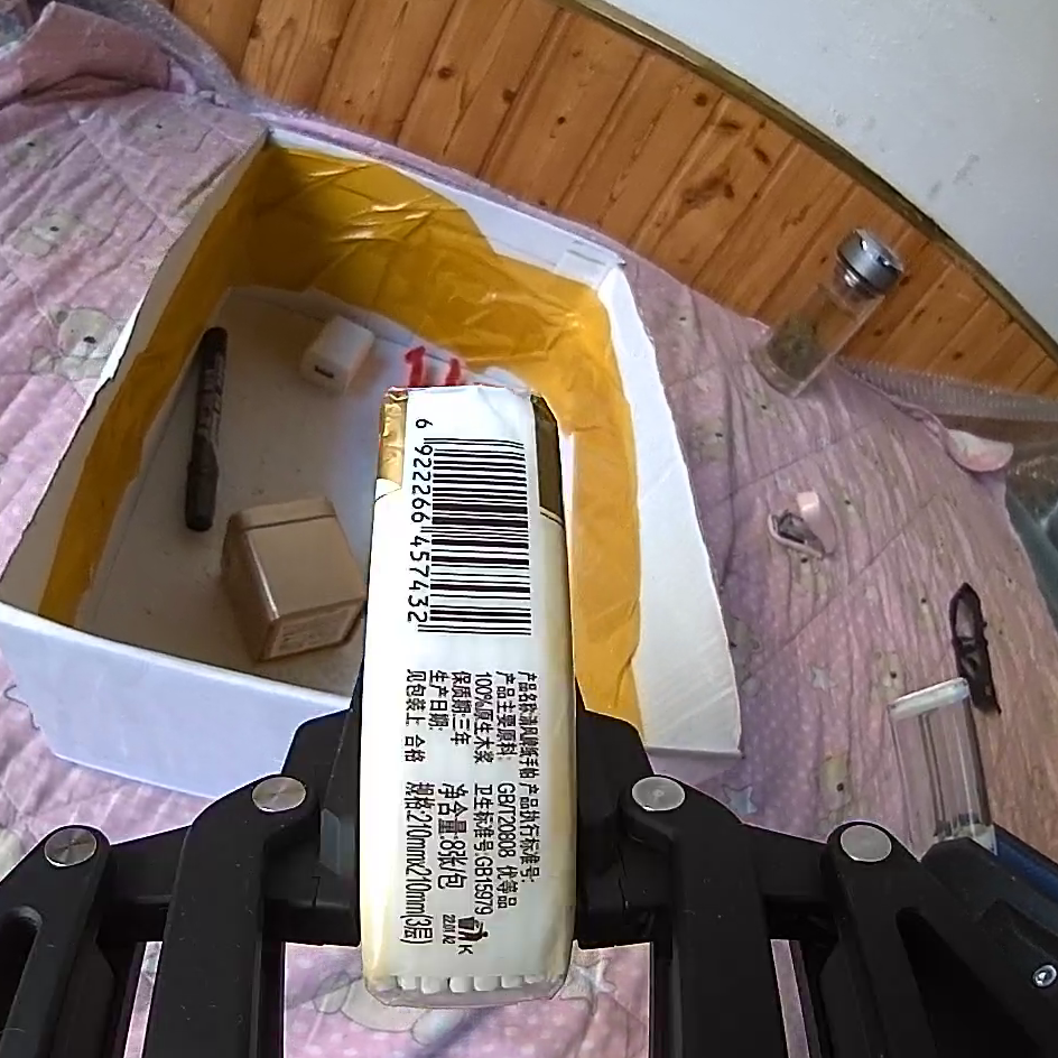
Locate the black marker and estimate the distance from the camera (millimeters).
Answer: (206, 442), 324 mm
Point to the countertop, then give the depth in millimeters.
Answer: I can't spot any countertop.
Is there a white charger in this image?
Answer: Yes
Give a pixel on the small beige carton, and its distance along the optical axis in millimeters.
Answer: (296, 576), 262 mm
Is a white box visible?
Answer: Yes
